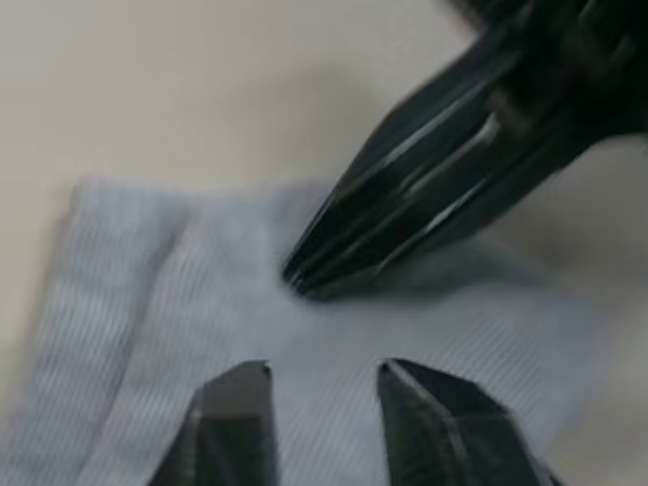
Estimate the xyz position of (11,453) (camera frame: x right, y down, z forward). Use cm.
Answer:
(-5.1, 3.4, 12.9)

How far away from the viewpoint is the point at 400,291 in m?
0.182

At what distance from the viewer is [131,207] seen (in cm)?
16.1

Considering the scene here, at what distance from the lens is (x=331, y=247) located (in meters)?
0.171

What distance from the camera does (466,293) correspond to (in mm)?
187

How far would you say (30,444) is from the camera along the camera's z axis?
0.430 feet

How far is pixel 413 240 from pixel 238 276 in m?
0.037

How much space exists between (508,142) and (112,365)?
0.306 feet

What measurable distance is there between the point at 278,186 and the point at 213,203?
0.057 feet

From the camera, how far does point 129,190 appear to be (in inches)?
6.42

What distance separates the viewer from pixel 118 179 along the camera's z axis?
0.538ft

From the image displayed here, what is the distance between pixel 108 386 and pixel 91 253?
2.6 centimetres

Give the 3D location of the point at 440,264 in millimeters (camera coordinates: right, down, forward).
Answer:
(26, 5, 191)

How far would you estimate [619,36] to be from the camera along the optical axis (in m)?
0.172

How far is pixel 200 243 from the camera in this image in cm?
16.1

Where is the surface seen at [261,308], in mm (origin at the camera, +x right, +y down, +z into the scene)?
(-12, 13, 161)

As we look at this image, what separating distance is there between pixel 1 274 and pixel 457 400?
3.83 inches

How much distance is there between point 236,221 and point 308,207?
0.019 meters
